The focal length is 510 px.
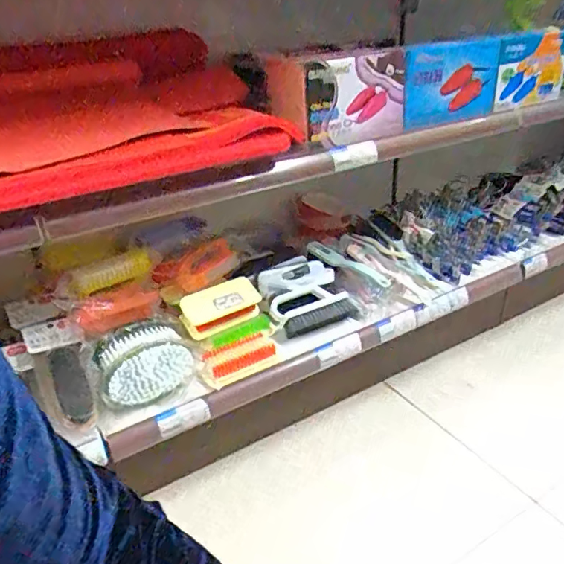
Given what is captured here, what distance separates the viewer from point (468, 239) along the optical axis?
43.46 inches

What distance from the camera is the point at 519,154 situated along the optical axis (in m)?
1.164

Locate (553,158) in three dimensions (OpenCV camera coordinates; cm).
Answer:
(63.4, -28.8, 119.3)

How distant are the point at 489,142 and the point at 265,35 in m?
0.553

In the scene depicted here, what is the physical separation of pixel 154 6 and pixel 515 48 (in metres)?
0.633

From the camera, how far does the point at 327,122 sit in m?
0.797

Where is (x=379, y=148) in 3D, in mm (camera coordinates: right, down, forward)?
(162, -221, 844)

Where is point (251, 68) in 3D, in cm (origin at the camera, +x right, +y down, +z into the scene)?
(-5.6, -38.4, 92.0)

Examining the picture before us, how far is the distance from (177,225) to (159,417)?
406mm

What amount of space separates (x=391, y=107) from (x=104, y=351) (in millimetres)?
620

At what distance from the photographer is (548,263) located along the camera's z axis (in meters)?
1.097

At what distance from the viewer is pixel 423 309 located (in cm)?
97.7

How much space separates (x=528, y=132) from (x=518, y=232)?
216mm

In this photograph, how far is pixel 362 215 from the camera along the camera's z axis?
3.825 ft

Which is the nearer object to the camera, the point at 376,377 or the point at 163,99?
the point at 163,99

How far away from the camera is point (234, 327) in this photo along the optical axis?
0.903m

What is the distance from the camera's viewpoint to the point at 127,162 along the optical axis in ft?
2.171

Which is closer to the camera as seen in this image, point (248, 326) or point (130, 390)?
point (130, 390)

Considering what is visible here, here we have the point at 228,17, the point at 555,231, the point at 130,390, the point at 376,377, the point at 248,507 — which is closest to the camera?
the point at 130,390

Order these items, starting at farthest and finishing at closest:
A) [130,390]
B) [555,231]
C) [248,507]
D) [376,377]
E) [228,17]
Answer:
[555,231] → [376,377] → [228,17] → [248,507] → [130,390]

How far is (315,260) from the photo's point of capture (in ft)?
3.416

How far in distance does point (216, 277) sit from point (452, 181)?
2.166 feet

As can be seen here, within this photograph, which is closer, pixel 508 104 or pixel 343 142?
pixel 343 142
